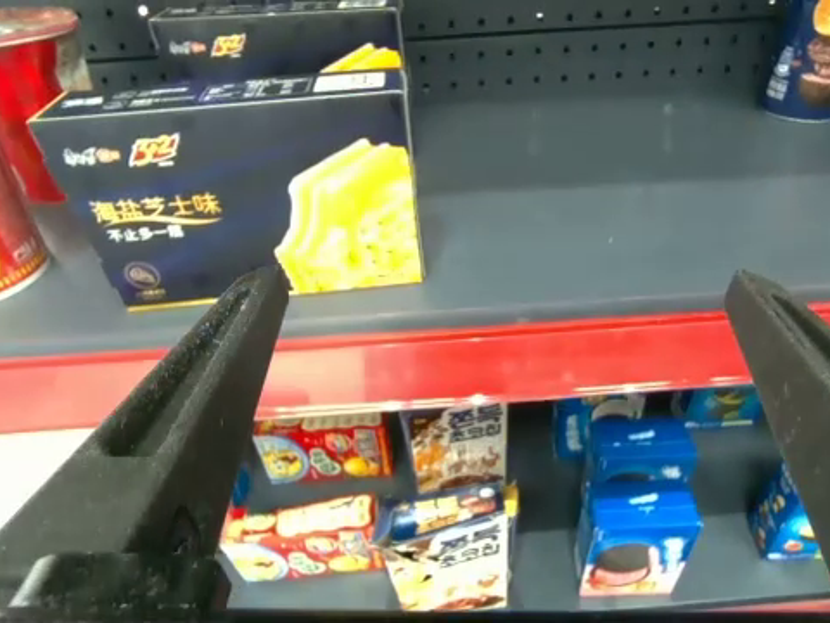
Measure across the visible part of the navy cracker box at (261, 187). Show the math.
Real span ≈ 15.8 cm
Edges: (69, 203), (412, 175)
Span in pixels = √((412 − 69)² + (203 − 175)²) = 344 px
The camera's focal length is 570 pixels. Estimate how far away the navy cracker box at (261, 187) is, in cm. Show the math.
Distance = focal length × real span ÷ span in pixels = 570 × 15.8 ÷ 344 = 26.2 cm
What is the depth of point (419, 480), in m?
0.614
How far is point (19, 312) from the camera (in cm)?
30.9
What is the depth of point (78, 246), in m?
0.349
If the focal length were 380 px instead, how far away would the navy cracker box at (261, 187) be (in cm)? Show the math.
Distance = focal length × real span ÷ span in pixels = 380 × 15.8 ÷ 344 = 17.5 cm
